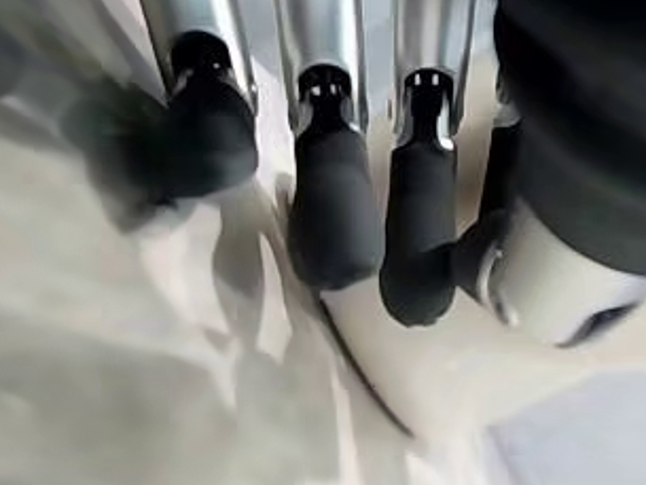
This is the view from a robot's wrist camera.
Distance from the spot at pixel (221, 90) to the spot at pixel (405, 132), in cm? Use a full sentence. Between the spot at pixel (405, 132) and the spot at pixel (221, 90), the distance is 4.3 centimeters.
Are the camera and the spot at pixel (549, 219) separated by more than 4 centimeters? yes
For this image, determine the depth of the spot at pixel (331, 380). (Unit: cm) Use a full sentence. Measured from the camera, the spot at pixel (331, 380) is 15.8 centimeters away.
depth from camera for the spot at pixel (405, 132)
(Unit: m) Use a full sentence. The spot at pixel (405, 132) has a depth from the camera of 0.145 meters.
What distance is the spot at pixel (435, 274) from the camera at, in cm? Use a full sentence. The spot at pixel (435, 274) lies at roughly 14.1 centimeters from the camera.
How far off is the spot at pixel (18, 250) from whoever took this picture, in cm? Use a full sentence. The spot at pixel (18, 250) is at a depth of 8.1 centimeters.
